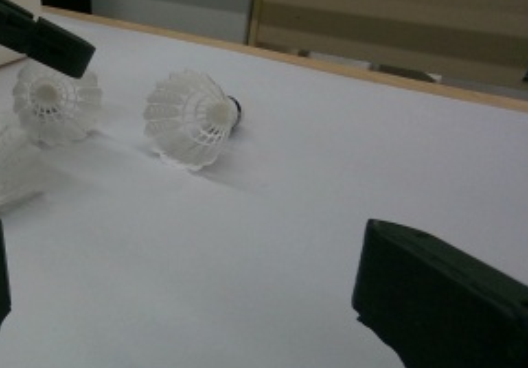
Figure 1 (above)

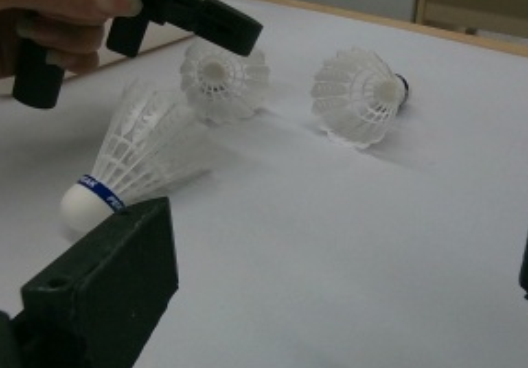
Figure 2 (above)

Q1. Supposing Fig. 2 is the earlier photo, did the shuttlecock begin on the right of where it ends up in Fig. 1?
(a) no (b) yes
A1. b

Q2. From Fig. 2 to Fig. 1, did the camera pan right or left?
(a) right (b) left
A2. a

